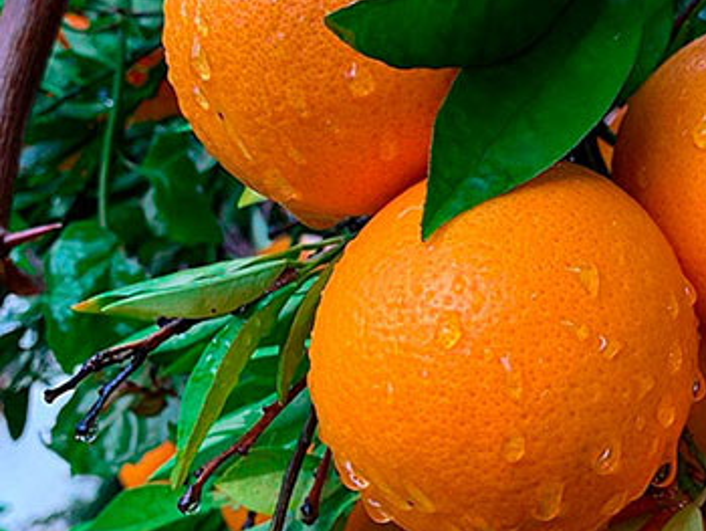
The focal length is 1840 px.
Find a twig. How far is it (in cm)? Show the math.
Location: (237, 449)
Opposite edges: (180, 509), (305, 378)
Size in the image = sqrt((305 - 180)**2 + (509 - 378)**2) = 181 px
Real size ~ 4.0 cm
Depth = focal length * real size / size in the image = 1840 * 4.0 / 181 = 40.7 cm
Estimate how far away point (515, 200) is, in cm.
35.9
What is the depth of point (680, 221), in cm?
38.7
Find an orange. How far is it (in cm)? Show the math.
Location: (507, 366)
Opposite edges: (337, 467), (672, 257)
Size in the image = sqrt((672 - 337)**2 + (467 - 257)**2) = 395 px
Real size ~ 7.6 cm
Depth = focal length * real size / size in the image = 1840 * 7.6 / 395 = 35.4 cm
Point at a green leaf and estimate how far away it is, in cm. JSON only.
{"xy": [473, 3], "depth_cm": 34.7}
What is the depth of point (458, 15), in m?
0.346
